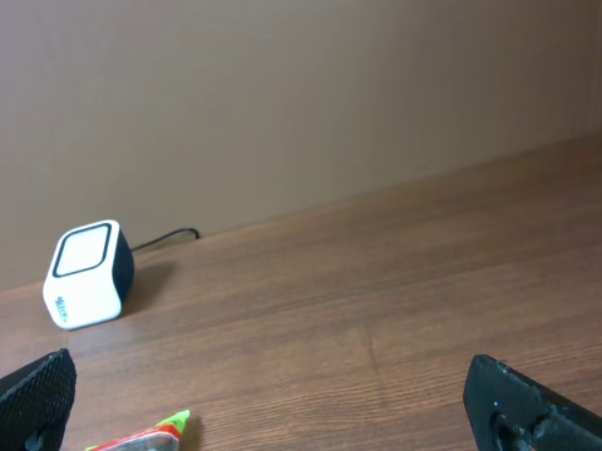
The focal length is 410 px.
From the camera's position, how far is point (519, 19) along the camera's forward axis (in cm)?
55.1

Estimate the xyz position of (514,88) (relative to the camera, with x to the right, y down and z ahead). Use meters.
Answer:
(0.298, -0.193, 0.590)

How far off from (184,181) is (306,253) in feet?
0.718

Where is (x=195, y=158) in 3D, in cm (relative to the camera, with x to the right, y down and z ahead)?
(-15.4, -9.7, 57.8)

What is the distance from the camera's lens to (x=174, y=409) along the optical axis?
33.4cm

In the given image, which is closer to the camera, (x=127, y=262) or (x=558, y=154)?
(x=127, y=262)

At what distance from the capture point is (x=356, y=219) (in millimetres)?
563

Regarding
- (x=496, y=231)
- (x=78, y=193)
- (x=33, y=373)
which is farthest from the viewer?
(x=78, y=193)

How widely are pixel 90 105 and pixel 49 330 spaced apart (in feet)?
0.985

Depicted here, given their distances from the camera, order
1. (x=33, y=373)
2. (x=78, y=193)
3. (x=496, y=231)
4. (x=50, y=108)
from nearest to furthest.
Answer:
(x=33, y=373), (x=496, y=231), (x=50, y=108), (x=78, y=193)

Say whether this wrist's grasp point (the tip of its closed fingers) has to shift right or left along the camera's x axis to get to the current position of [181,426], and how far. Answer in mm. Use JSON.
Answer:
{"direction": "left", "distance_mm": 83}

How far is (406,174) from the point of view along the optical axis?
0.628 metres

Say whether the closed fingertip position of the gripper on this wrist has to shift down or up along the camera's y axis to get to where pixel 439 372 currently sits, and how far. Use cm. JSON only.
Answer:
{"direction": "down", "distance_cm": 7.6}

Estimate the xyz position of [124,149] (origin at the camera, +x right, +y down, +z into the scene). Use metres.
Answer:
(-0.251, -0.108, 0.560)

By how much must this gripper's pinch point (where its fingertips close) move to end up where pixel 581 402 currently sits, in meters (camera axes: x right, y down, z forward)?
(0.184, 0.078, 0.175)

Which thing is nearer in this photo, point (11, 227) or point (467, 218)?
point (467, 218)

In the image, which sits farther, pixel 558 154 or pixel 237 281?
pixel 558 154

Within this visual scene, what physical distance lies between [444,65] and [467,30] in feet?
0.161

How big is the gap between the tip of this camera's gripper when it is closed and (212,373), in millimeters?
294

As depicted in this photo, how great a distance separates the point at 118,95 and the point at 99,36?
0.074 meters

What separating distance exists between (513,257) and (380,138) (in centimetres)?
25.9

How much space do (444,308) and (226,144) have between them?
363 millimetres

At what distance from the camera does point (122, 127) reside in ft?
1.794

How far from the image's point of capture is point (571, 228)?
0.438 m

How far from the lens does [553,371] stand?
0.964ft

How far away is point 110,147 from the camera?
55.7 cm

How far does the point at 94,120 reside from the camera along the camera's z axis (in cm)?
53.8
